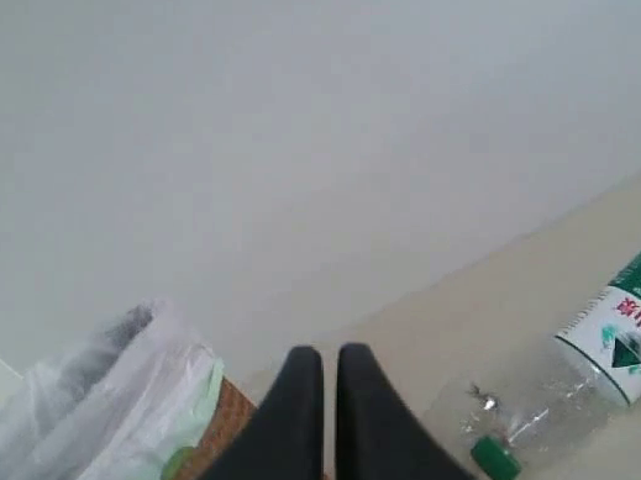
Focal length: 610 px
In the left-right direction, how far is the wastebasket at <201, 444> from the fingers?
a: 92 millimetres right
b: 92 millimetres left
b: 92 millimetres left
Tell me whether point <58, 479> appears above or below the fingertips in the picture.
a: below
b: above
a: below
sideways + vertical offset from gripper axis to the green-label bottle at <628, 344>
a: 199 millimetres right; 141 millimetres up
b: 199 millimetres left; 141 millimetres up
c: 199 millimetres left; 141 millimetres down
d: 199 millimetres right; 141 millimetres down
d: 199 millimetres right; 141 millimetres down
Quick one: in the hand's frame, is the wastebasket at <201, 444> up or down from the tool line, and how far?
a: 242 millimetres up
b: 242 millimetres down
b: 242 millimetres down
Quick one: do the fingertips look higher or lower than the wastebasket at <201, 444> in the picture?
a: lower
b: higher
b: higher
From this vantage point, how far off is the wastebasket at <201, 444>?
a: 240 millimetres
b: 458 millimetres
b: 458 millimetres
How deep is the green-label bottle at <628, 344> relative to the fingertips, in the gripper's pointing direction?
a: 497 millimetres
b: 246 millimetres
b: 246 millimetres
